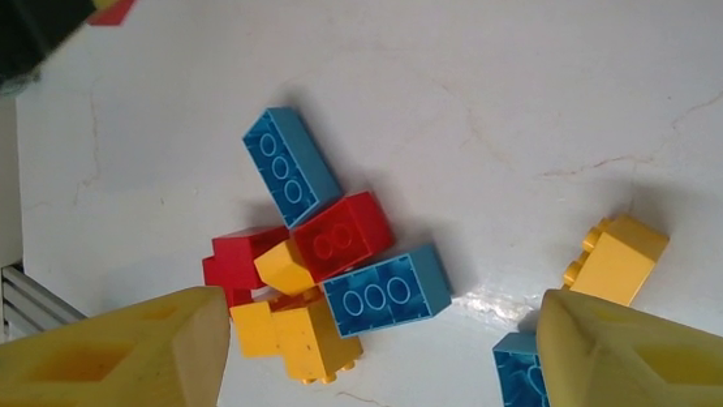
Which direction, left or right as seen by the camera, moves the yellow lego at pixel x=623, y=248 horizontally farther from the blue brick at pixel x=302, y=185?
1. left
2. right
2
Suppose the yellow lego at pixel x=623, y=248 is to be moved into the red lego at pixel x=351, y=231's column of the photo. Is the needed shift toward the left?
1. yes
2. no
1
